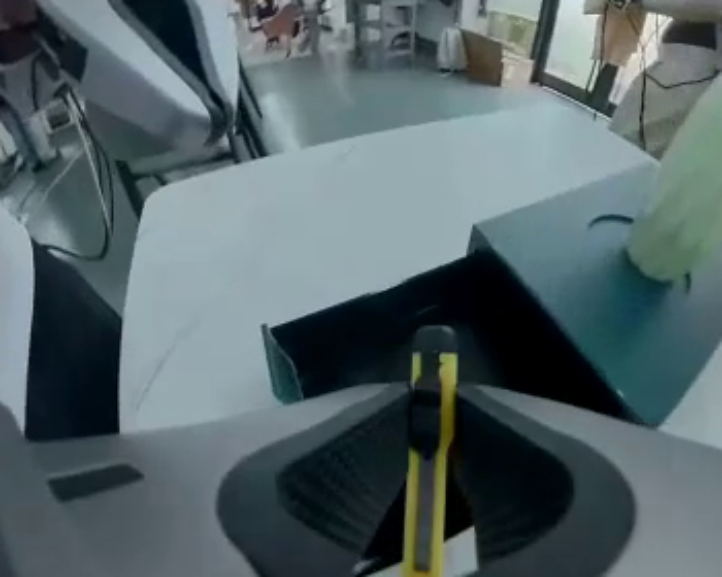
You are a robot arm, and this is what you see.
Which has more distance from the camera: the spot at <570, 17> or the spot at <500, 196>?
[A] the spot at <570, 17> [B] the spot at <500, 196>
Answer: A
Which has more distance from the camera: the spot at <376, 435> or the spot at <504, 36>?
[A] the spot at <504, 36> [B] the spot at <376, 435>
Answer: A
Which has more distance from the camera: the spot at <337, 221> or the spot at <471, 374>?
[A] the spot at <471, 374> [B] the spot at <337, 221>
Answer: B
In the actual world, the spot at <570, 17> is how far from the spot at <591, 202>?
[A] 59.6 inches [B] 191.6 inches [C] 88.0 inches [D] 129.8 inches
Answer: D
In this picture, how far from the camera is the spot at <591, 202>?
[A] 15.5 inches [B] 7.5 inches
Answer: B
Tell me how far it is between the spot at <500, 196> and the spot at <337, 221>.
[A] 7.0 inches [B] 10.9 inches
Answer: A
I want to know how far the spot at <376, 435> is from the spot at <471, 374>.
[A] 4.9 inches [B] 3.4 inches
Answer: A
